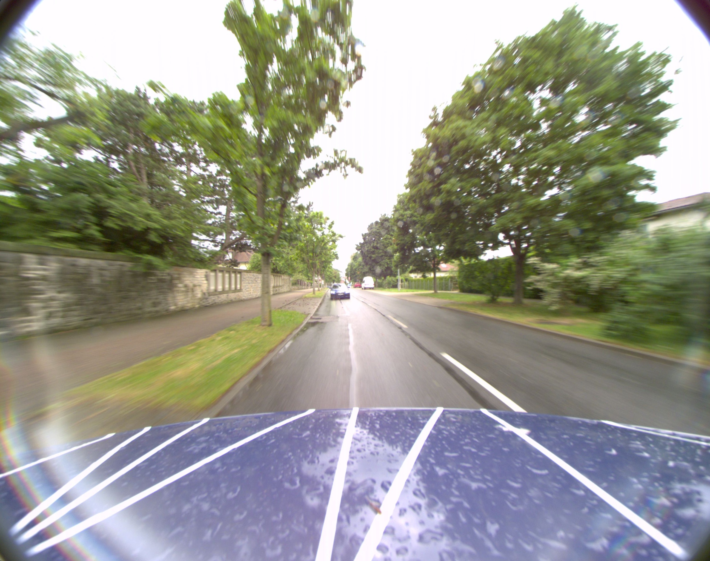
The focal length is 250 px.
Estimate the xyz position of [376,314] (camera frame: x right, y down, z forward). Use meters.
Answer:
(1.00, 1.57, 12.60)

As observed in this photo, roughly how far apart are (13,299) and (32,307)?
0.37 metres

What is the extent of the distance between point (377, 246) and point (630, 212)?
3869 centimetres

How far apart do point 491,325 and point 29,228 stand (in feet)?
49.2

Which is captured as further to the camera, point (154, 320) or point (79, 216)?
point (154, 320)

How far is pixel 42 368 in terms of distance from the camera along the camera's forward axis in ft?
13.8

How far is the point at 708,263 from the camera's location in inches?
149

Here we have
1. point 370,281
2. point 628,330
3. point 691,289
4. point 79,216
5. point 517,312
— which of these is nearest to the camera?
point 691,289

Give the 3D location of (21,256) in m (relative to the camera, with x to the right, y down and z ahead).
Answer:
(-7.26, -0.58, 5.41)

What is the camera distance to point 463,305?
602 inches

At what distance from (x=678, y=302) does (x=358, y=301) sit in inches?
685

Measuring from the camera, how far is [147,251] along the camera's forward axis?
11293mm

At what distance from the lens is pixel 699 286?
3.90m

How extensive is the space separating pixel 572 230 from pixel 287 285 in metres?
32.3

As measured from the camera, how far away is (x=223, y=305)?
14.8 m

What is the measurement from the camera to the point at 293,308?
15.6 meters

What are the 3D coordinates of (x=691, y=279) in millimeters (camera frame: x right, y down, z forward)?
(5267, -54, 3918)

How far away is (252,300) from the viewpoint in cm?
1957

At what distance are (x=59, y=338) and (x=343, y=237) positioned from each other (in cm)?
2337

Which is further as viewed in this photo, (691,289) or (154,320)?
(154,320)

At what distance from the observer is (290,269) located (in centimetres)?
4180

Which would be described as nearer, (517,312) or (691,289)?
(691,289)

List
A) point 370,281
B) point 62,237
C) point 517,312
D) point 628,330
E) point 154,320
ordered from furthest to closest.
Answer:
1. point 370,281
2. point 517,312
3. point 154,320
4. point 62,237
5. point 628,330
